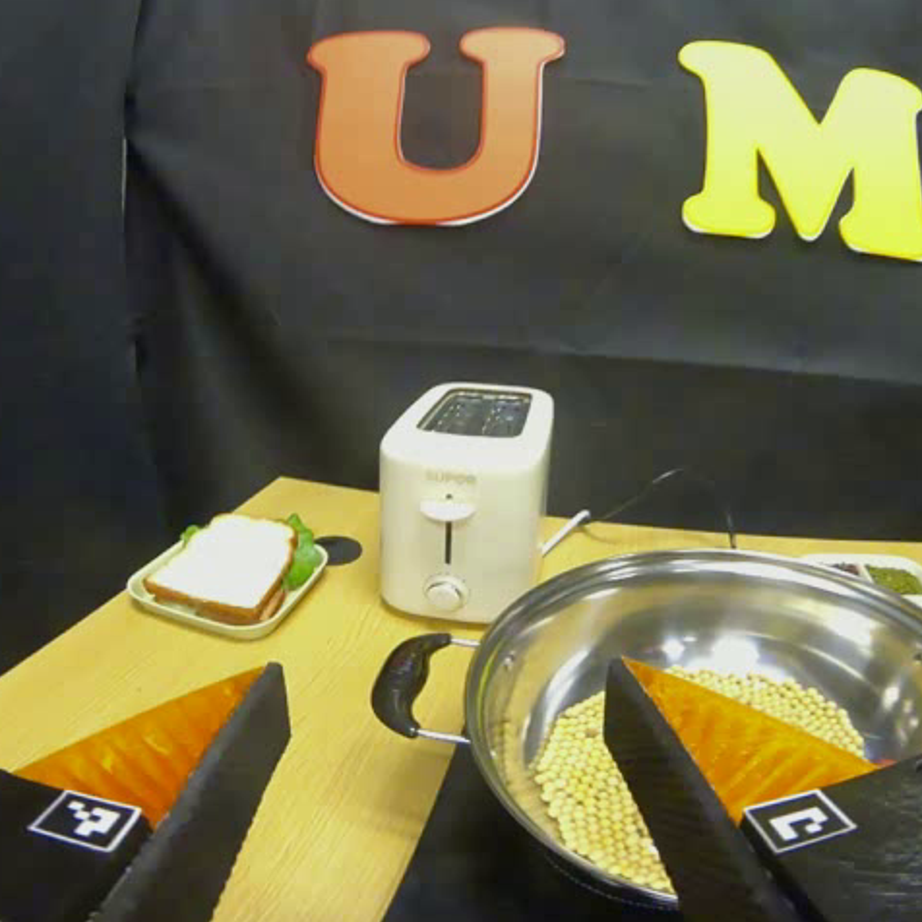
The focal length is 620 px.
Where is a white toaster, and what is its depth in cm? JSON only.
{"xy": [471, 438], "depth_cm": 44.0}
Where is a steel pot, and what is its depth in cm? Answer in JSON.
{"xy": [686, 609], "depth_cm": 34.3}
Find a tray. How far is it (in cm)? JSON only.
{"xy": [239, 632], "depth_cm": 39.2}
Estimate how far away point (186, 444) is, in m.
0.74
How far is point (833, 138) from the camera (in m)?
0.58
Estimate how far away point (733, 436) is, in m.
0.67
